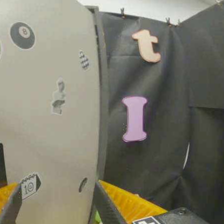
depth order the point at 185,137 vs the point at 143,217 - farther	point at 185,137
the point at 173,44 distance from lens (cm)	100.6
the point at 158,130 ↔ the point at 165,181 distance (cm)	43.7
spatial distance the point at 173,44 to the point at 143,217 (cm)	120.6
